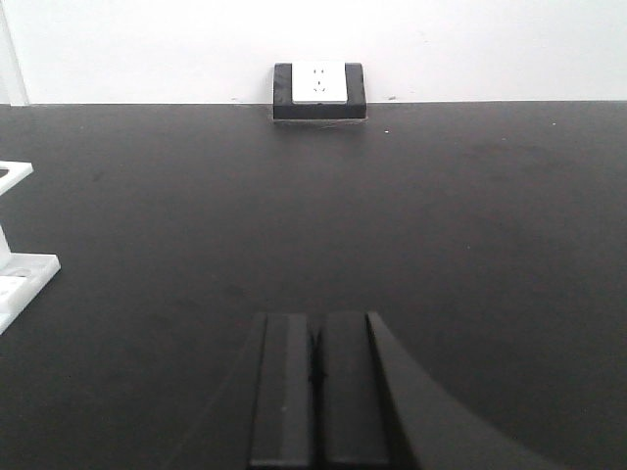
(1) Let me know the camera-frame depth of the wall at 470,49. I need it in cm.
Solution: Around 82.1 centimetres.
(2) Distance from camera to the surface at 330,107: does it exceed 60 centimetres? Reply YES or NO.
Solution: YES.
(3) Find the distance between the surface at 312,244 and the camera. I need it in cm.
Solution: Around 43.3 centimetres.
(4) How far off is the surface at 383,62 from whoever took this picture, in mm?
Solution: Around 827 millimetres.
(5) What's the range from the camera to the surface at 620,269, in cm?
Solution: Around 40.1 centimetres.
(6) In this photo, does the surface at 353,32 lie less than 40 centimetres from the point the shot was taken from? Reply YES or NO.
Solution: NO.
